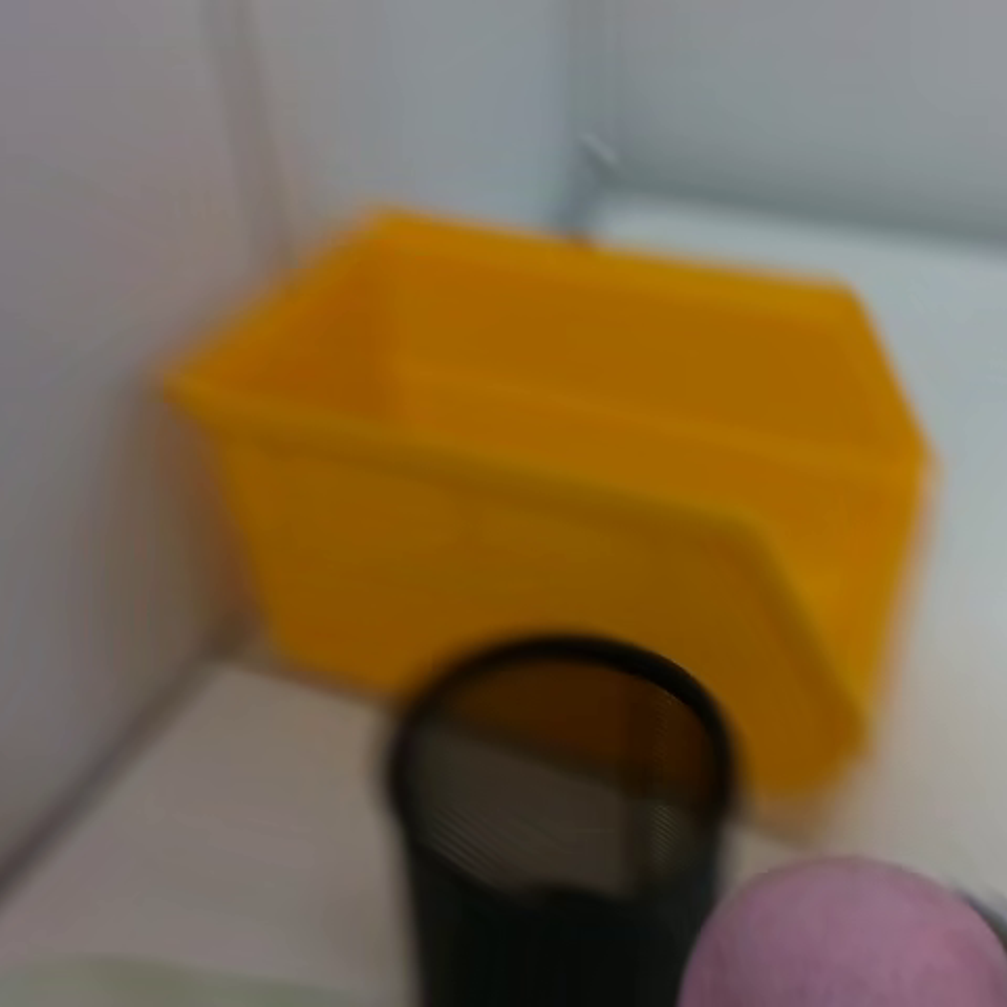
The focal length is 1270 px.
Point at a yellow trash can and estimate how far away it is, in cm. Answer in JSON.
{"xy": [485, 361], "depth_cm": 49.3}
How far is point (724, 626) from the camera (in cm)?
36.3
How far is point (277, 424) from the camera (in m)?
0.380
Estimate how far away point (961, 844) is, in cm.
39.7
